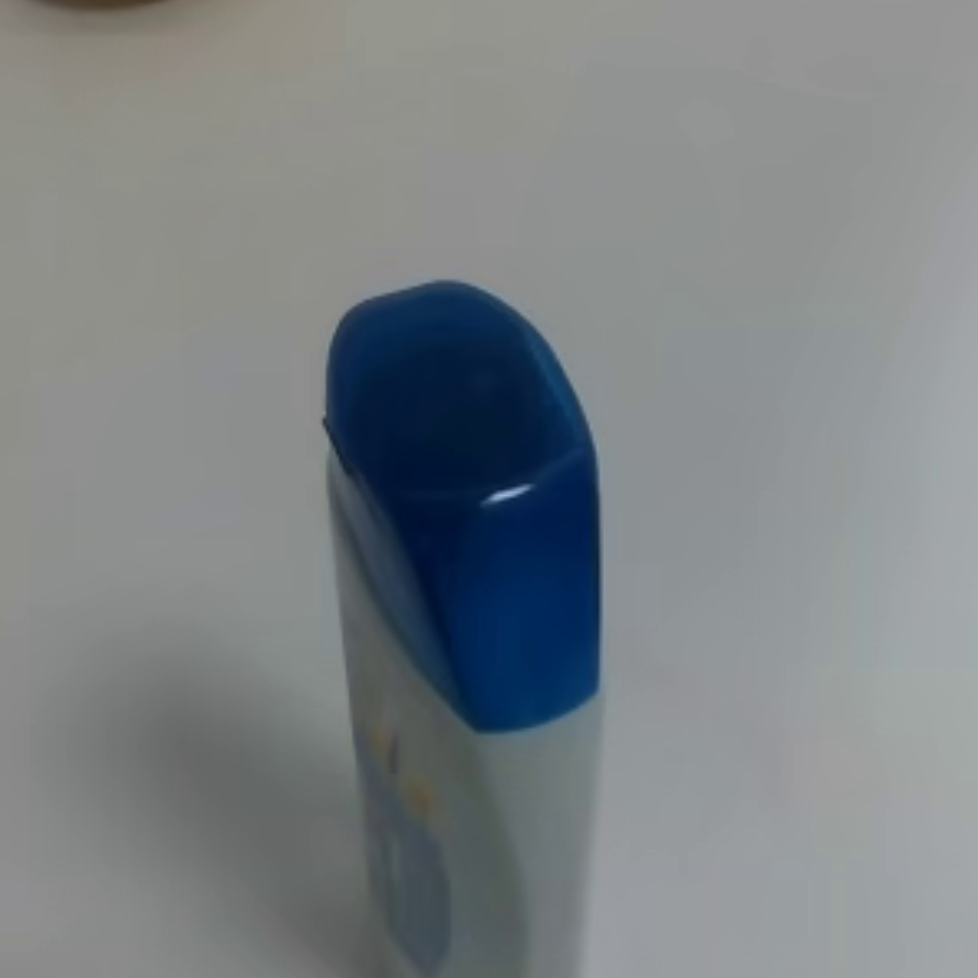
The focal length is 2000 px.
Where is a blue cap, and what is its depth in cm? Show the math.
Pixel: (469, 676)
Opposite edges: (434, 283), (510, 728)
Apparent size = √((510 − 434)² + (728 − 283)²) = 451 px
True size ≈ 6.4 cm
Depth = focal length × true size / apparent size = 2000 × 6.4 / 451 = 28.4 cm
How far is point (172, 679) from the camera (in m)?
0.440
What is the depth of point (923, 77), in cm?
58.3
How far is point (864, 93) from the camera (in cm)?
57.7
